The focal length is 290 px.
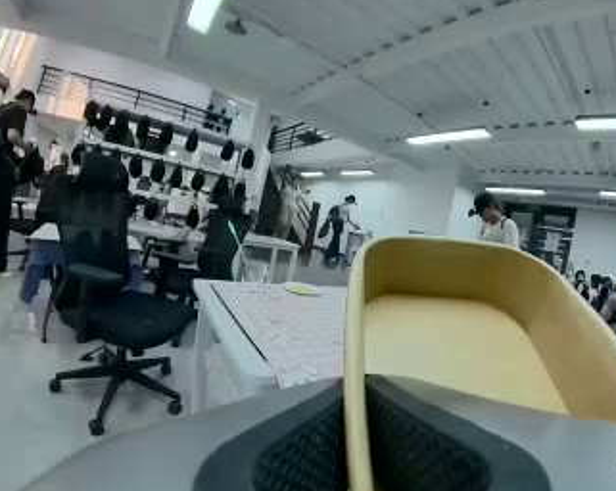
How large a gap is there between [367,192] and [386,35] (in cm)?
374.4

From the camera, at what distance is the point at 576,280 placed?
2.975 metres

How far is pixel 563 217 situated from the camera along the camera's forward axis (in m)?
4.371

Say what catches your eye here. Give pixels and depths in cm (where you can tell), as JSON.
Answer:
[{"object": "container", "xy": [471, 340]}, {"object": "table", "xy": [279, 319], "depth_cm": 77.5}]

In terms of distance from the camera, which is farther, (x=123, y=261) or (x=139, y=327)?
(x=123, y=261)

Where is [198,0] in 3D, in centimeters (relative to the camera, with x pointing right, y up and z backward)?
(-91.0, 184.4, -181.2)

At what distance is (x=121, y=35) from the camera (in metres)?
2.961

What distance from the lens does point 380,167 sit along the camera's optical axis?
559.2cm

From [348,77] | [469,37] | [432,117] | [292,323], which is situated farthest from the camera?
[432,117]

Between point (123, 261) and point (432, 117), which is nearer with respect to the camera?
point (123, 261)

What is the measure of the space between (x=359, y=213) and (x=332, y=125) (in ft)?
6.699

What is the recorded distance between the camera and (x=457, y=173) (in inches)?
185.52

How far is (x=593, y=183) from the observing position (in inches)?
137.75

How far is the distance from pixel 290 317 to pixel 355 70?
3077mm

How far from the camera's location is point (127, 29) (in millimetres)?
2896

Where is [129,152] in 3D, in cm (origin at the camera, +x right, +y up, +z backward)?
(-197.4, 99.0, -294.8)

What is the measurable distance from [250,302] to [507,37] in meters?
2.756

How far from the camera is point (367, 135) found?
4873 mm
